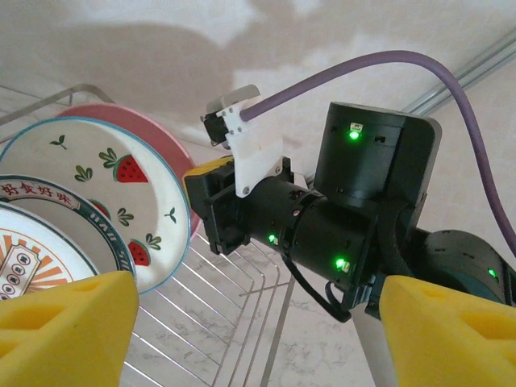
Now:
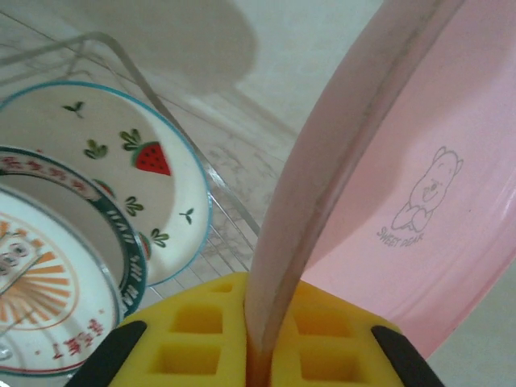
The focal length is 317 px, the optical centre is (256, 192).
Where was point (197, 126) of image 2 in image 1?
[193, 150]
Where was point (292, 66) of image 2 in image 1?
[262, 74]
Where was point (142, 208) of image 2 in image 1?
[132, 217]
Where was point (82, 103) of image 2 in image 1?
[64, 136]
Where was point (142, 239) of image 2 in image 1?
[139, 245]
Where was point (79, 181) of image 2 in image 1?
[63, 194]
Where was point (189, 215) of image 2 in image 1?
[173, 215]
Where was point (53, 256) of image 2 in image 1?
[50, 260]
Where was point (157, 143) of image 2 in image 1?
[130, 155]
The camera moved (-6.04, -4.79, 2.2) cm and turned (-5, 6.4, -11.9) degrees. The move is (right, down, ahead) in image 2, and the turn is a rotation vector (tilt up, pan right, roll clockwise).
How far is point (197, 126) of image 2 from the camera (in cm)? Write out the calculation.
Same point in image 1: (193, 150)
Lens distortion: small
Corrected for the turn = (193, 150) rotated by (5, -6.4, 11.9) degrees = (168, 104)
Shift in x = 168 - 197 = -29 px
Pixels from centre = 168 - 256 = -88 px
Depth = (focal length * move right - pixels from centre * move ahead) / shift = (317 * (-6.04) - (-88) * 2.2) / (-29) = (-1914.68 - (-193.6)) / (-29) = -1721.08 / (-29) = 59.3 cm
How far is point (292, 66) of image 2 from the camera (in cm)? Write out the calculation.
Same point in image 1: (262, 74)
Lens distortion: small
Corrected for the turn = (262, 74) rotated by (5, -6.4, 11.9) degrees = (254, 42)
Shift in x = 254 - 292 = -38 px
Pixels from centre = 254 - 256 = -2 px
Depth = (focal length * move right - pixels from centre * move ahead) / shift = (317 * (-6.04) - (-2) * 2.2) / (-38) = (-1914.68 - (-4.4)) / (-38) = -1910.28 / (-38) = 50.3 cm
